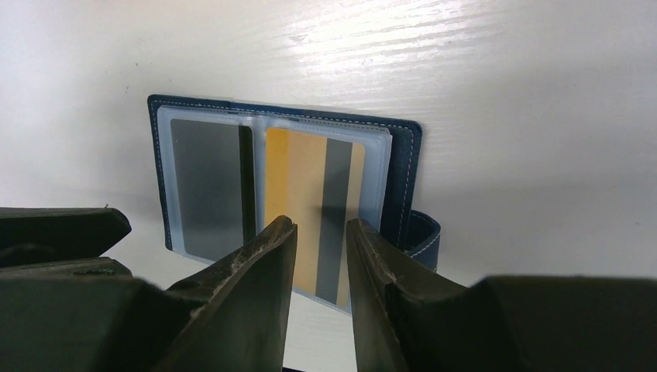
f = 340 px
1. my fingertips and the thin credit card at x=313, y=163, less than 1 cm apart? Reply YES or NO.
NO
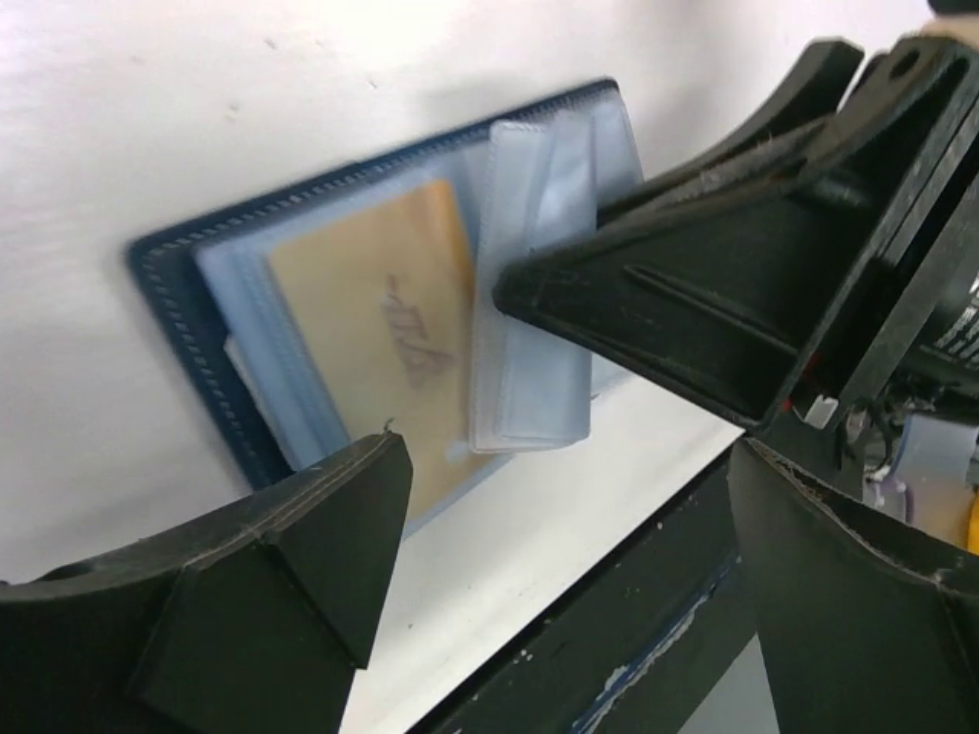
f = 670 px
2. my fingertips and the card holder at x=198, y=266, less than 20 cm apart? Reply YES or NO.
YES
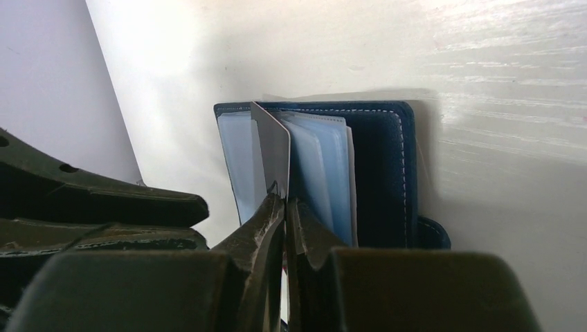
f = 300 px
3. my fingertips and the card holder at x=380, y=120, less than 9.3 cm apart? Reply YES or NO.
YES
